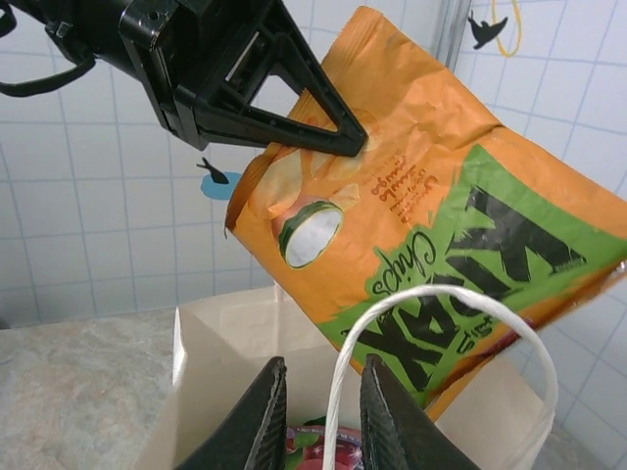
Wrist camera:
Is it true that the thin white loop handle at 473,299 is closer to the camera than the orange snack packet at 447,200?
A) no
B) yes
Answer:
B) yes
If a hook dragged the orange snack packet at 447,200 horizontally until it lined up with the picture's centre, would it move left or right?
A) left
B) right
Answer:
A) left
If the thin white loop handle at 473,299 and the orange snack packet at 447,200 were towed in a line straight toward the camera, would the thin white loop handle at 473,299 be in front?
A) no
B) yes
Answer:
B) yes
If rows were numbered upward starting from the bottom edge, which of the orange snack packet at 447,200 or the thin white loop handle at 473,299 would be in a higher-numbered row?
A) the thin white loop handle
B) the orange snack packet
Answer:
B) the orange snack packet
